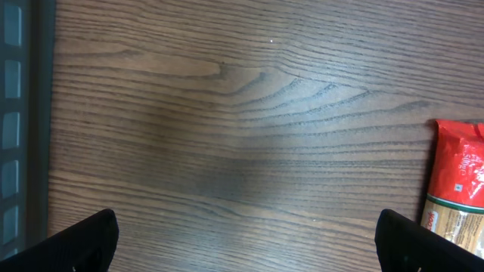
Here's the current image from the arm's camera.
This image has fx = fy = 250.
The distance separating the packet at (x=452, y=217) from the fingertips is 207 mm.
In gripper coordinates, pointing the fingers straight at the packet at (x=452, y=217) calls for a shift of 174 mm to the right and 77 mm down.
